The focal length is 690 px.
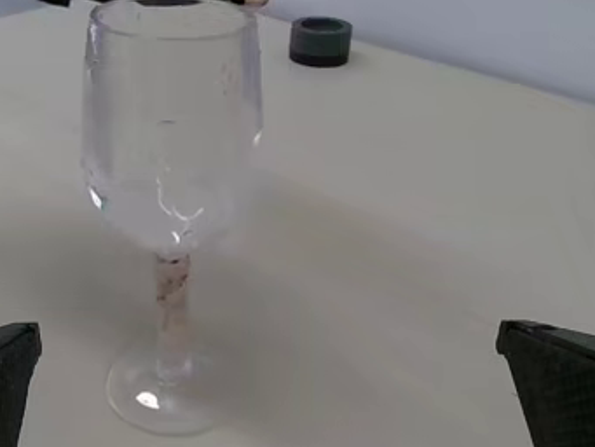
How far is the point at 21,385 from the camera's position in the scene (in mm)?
90

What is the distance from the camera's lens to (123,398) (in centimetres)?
30.7

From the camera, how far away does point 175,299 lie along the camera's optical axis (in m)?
0.289

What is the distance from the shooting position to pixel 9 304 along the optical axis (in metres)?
0.354

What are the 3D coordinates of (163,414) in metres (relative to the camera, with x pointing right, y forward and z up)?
(-0.061, 0.303, -0.087)

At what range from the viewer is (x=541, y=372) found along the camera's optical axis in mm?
97

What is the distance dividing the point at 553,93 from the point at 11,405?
0.709 metres

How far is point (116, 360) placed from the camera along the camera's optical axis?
32.8cm

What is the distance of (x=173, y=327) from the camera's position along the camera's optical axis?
302mm

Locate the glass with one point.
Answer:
(170, 140)

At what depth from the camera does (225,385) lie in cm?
32.3

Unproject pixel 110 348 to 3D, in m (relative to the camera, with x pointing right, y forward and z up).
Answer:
(-0.094, 0.335, -0.063)

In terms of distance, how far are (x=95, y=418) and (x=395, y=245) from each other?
0.752 feet
